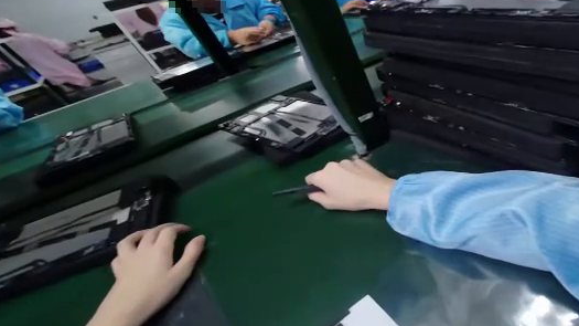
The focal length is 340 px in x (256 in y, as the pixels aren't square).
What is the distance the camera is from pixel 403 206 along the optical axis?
30.6 centimetres

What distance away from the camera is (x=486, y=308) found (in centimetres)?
25.9

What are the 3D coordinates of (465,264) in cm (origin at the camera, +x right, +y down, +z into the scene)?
(15.5, 11.9, 29.8)

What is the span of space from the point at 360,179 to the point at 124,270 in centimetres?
26.3

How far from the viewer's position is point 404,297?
29.3 centimetres

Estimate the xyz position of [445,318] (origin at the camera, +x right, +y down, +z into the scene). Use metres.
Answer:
(0.118, 0.154, 0.267)

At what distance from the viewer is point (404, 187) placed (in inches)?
12.39

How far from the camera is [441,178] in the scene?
0.989ft

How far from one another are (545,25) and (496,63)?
2.21 inches

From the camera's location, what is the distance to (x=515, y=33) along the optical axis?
19.5 cm

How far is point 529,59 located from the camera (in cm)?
20.1

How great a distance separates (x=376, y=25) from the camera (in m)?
0.311

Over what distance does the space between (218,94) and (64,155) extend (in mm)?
386

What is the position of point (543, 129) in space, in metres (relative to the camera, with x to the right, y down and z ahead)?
(0.210, -0.033, 0.244)

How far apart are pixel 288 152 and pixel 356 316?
302 millimetres

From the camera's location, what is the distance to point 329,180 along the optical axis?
0.398 m

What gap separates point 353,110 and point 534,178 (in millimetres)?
228
